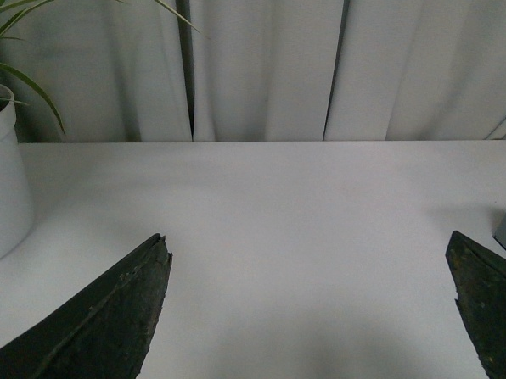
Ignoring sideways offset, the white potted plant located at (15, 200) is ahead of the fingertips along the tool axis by 7.6 in.
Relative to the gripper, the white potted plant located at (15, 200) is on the left.
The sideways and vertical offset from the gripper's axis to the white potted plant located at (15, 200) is 10.1 in left and 4.4 in down.
